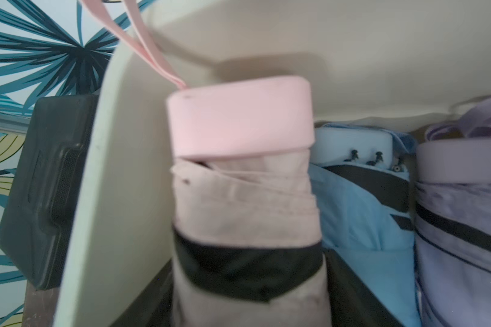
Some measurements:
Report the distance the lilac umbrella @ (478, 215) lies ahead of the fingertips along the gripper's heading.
~1.4cm
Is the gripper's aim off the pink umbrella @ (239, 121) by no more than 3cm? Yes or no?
No
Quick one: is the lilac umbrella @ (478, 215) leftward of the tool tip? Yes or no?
No
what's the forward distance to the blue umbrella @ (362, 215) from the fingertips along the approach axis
~2.2cm
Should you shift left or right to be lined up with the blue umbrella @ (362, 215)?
Right
